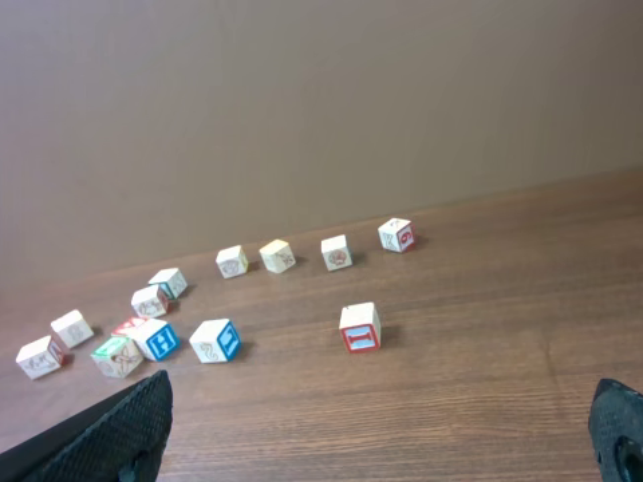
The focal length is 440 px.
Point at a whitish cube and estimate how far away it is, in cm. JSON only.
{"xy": [115, 356], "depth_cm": 43.0}
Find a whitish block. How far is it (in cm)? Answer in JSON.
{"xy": [71, 328], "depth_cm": 51.3}
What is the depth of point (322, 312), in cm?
45.5
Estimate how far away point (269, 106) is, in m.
0.572
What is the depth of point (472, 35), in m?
0.517
